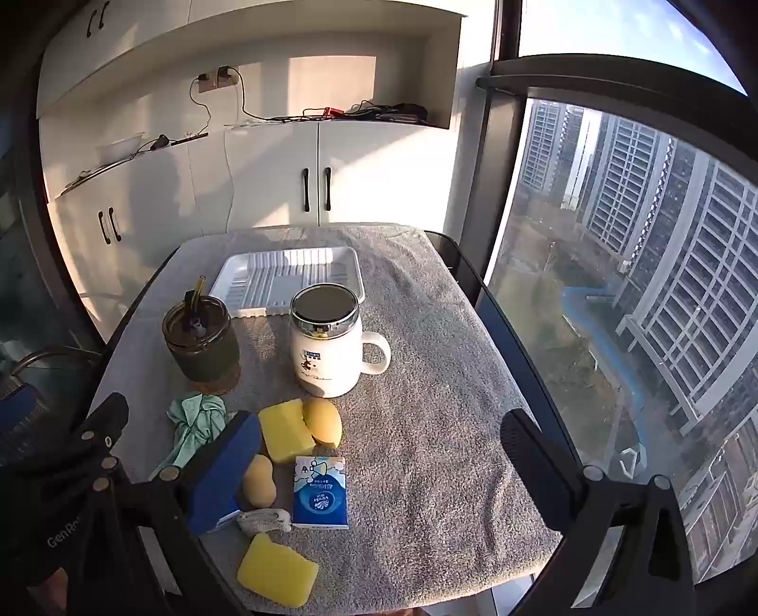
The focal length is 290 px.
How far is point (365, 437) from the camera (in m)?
0.325
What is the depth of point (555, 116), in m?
0.556
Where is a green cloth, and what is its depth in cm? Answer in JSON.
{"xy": [198, 415], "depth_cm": 27.7}
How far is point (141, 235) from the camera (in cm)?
69.6
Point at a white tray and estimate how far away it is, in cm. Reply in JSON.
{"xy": [254, 283], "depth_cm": 53.2}
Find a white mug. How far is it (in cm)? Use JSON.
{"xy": [327, 336], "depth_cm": 29.9}
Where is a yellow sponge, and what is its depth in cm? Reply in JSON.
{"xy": [288, 437], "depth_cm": 28.8}
